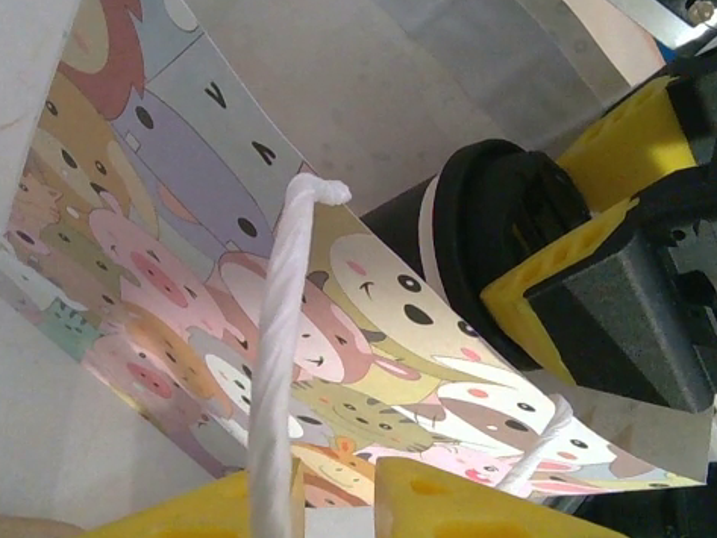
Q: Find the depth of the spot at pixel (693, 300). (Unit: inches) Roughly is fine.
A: 6 inches
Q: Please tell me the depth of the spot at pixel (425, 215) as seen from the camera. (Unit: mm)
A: 212 millimeters
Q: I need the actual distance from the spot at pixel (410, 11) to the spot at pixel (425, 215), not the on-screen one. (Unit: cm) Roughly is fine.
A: 9 centimeters
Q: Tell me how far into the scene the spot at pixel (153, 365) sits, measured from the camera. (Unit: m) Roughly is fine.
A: 0.27 meters
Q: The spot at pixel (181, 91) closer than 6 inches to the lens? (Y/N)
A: Y
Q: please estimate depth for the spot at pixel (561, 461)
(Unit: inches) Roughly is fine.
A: 7 inches
